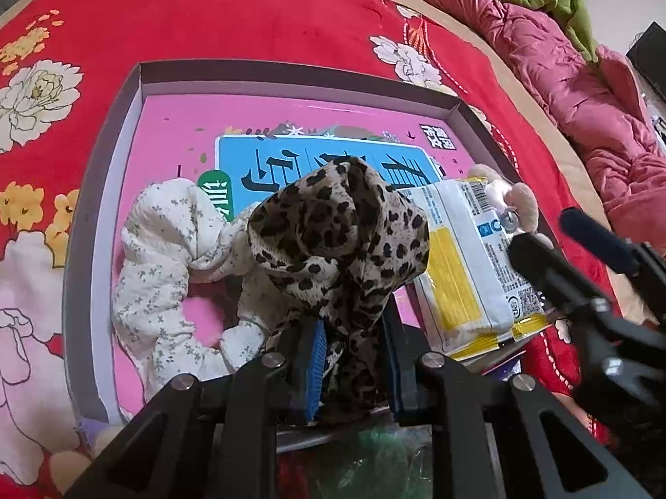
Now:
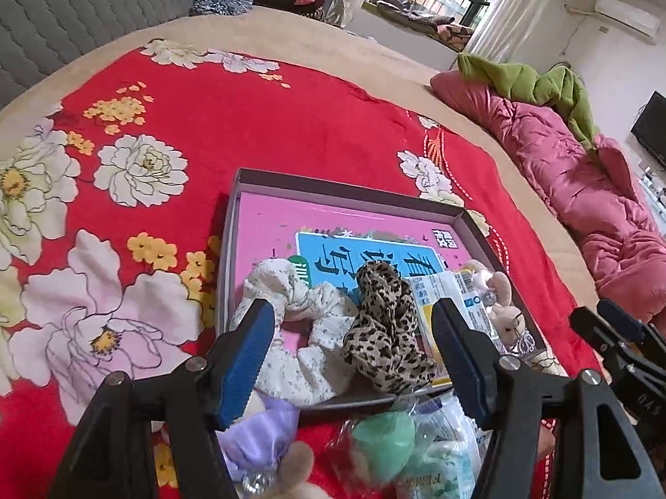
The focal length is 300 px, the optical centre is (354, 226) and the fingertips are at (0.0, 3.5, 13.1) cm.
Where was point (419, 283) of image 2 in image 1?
[409, 198]
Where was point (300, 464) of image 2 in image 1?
out of view
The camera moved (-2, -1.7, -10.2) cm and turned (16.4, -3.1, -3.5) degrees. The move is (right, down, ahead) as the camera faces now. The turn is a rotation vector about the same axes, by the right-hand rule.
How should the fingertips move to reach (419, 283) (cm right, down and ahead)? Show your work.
In image 1: (409, 198)
Lens distortion: small
Corrected for the turn = (409, 198) rotated by (-16.4, 3.1, 3.5) degrees = (426, 289)
Disparity in x = 426 − 419 = 7 px, too small to triangulate
Depth ≈ 27.9 cm
Right of the camera ≈ 6.1 cm
Down from the camera ≈ 5.5 cm
Offset = (right, down, depth) − fingertips = (6.1, 5.5, 27.9) − (0.0, 3.5, 13.1) = (6.1, 2.0, 14.8) cm
Between the fingers? no
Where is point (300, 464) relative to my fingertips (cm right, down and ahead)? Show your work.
In image 1: out of view, so can't triangulate
Depth ≈ 11.7 cm
Right of the camera ≈ -2.8 cm
Down from the camera ≈ 12.3 cm
Offset = (right, down, depth) − fingertips = (-2.8, 12.3, 11.7) − (0.0, 3.5, 13.1) = (-2.8, 8.8, -1.4) cm
Between the fingers? no
